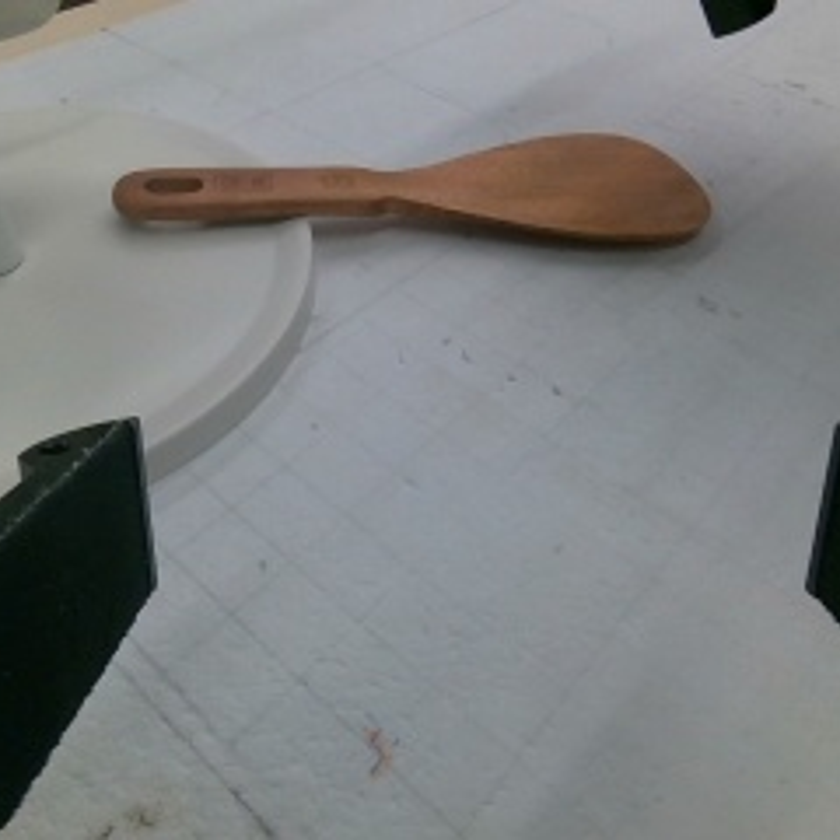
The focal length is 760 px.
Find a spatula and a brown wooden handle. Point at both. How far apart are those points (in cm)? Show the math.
Spatula: at (593, 187), depth ≈ 29.7 cm
Brown wooden handle: at (155, 194), depth ≈ 26.1 cm
Difference in the image plane ≈ 16.0 cm
Depth difference = 29.7 - 26.1 = 3.6 cm
Total distance = √(difference in the image plane² + depth difference²) = √(16.0² + 3.6²) = 16.4 cm
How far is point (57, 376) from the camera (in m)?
0.215
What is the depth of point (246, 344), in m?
0.227
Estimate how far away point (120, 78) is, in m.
0.361
